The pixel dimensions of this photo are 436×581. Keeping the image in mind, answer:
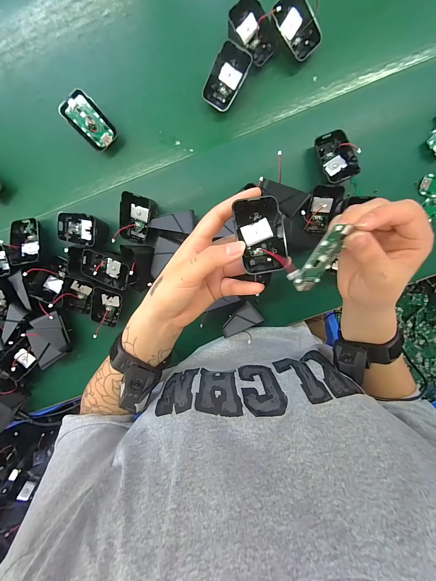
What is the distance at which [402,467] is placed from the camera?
0.185 m

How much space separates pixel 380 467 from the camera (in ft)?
0.609

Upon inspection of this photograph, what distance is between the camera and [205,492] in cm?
17.4

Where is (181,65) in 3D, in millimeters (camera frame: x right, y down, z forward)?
(-51, -320, 355)

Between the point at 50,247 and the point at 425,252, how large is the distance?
468mm

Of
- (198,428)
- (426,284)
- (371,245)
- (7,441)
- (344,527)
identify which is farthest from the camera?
(426,284)

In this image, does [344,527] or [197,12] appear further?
[197,12]

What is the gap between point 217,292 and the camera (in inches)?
10.72

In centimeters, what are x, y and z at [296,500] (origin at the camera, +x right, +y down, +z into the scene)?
(5.2, 13.9, 16.6)

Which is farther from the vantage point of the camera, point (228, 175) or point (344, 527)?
point (228, 175)

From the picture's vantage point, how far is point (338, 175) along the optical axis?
34.5 centimetres

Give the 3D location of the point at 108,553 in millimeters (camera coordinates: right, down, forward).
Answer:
(-71, 170, 161)

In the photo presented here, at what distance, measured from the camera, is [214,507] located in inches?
6.48

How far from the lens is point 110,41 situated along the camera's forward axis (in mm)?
356

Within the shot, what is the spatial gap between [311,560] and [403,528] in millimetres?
66

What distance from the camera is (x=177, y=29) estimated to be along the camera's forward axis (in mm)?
347

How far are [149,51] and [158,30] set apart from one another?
0.096ft

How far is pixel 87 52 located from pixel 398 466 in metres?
0.599

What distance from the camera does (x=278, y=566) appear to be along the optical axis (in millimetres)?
138

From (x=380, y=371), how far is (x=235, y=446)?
0.223 m

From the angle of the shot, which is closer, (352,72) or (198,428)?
(198,428)

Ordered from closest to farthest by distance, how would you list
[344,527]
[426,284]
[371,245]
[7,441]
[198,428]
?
[344,527], [371,245], [198,428], [7,441], [426,284]

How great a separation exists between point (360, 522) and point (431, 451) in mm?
108
